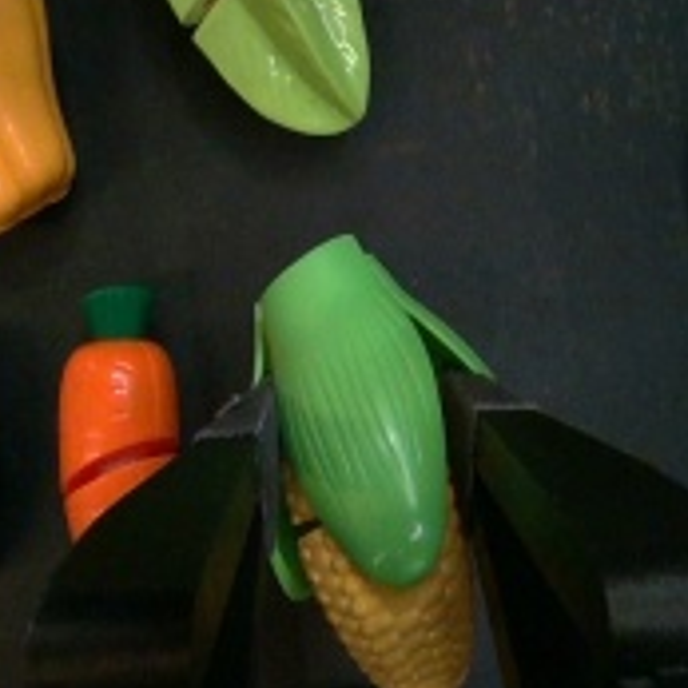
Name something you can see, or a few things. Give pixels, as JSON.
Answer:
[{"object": "black bench", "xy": [614, 21]}, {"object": "carrot", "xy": [117, 411]}, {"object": "corn", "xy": [375, 479]}]

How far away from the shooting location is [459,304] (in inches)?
8.64

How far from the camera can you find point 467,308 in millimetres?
219

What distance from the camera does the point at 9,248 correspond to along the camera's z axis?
216 mm

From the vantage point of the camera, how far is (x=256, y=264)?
217 millimetres

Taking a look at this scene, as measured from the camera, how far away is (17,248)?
21.6 centimetres
